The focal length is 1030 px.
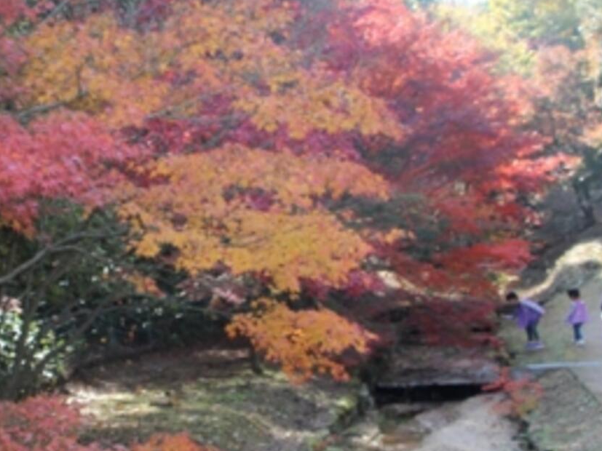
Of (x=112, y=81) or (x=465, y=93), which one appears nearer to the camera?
(x=112, y=81)

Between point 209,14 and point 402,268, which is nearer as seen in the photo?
point 209,14

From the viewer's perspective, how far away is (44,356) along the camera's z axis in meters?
11.5

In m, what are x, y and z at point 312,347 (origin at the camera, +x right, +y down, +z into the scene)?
(0.10, 1.25, 10.67)

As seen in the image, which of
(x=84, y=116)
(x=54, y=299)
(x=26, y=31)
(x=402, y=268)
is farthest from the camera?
(x=402, y=268)

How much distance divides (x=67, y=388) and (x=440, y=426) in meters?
5.14

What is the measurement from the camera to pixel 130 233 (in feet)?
29.4

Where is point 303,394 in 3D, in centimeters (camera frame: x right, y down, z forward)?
(2, 242, 1490)

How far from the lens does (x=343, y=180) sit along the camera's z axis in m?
9.45

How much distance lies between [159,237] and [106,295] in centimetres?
398

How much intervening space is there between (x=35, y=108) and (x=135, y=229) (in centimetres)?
132

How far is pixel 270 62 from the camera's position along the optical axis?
31.0ft

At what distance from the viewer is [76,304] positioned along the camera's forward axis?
39.0 ft

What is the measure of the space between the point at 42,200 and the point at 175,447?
2.28 metres

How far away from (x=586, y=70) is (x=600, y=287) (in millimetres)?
11670

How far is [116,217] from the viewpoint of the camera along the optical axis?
906cm

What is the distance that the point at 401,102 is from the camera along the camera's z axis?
1667cm

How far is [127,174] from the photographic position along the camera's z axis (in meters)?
9.26

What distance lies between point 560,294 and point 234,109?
58.3 ft

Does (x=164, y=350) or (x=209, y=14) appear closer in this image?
(x=209, y=14)

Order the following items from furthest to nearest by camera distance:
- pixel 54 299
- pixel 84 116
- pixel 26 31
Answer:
pixel 54 299
pixel 26 31
pixel 84 116

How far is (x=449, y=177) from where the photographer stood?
56.5 feet

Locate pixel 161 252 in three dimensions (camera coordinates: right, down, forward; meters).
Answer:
(-1.50, 0.29, 11.07)
